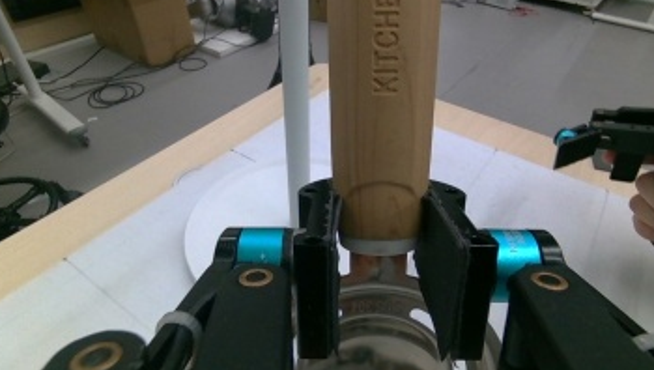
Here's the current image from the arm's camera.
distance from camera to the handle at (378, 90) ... 8.3cm
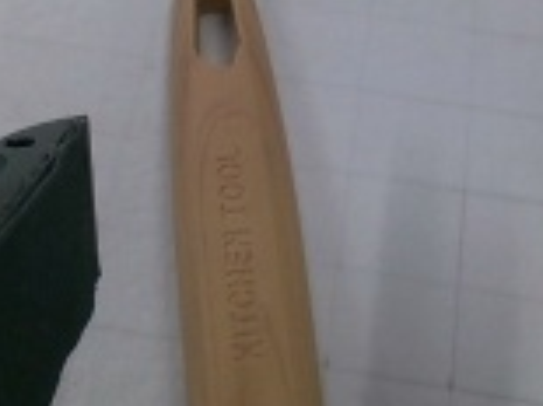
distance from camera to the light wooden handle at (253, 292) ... 13.3cm
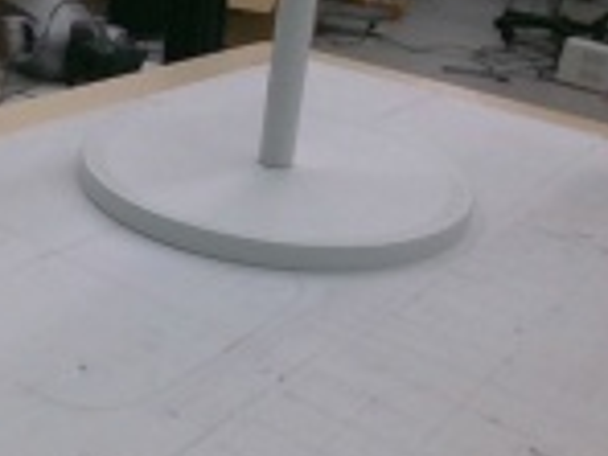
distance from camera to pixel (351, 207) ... 44.8cm
